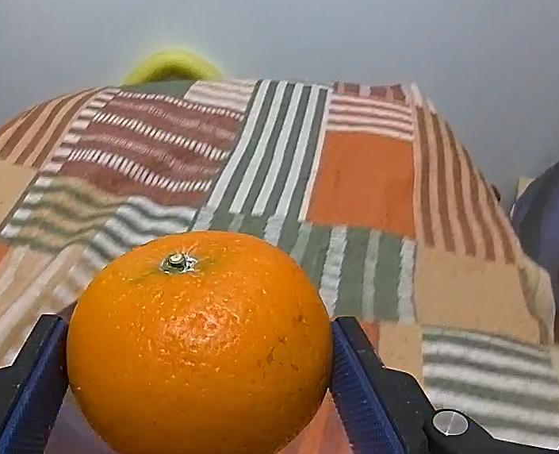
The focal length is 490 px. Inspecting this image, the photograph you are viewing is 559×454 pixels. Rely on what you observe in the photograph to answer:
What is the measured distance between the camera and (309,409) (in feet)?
0.339

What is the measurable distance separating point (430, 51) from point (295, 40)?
38.8cm

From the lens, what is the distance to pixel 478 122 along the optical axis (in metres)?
1.382

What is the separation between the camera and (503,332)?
1.246 ft

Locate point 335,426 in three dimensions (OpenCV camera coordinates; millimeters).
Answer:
(39, 126, 294)

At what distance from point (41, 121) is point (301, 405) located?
0.573m

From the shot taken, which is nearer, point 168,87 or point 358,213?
point 358,213

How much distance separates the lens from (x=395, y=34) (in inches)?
49.64

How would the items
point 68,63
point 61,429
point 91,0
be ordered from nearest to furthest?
point 61,429 < point 91,0 < point 68,63

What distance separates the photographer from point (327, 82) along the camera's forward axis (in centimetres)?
134.0

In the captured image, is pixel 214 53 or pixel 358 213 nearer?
pixel 358 213

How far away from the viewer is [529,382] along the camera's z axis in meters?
0.334

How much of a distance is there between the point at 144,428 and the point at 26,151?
1.721ft

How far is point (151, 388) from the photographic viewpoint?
9.1 centimetres

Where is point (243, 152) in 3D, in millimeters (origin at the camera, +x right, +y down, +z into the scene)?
(-43, -88, 581)

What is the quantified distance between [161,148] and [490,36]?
3.663 feet

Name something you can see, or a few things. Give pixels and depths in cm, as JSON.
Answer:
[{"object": "orange", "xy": [197, 354], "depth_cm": 9.2}]

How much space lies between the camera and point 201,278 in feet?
0.337
